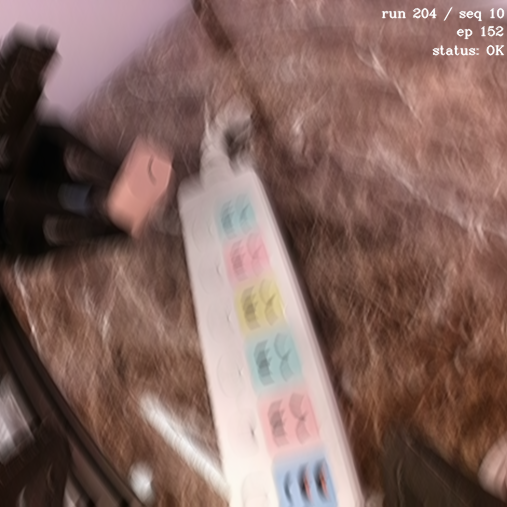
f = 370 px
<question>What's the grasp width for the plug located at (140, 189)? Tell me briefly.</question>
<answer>Roughly 2.9cm.</answer>
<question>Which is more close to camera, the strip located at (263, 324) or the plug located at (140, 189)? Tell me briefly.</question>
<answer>The plug is the nearer one.</answer>
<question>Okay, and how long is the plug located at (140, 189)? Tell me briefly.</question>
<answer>It comes to about 5.1cm.</answer>
